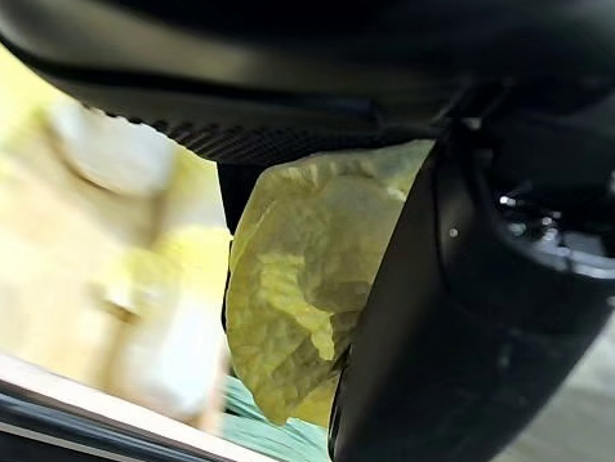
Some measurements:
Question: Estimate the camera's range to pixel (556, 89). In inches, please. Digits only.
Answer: 1.9

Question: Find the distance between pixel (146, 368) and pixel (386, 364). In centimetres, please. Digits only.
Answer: 30.3

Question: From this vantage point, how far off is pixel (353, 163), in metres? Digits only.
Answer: 0.079

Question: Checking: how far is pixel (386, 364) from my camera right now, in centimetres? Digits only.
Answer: 6.8

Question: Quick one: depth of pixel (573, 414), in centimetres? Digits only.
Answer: 8.1

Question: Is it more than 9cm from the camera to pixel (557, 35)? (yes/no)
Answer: no

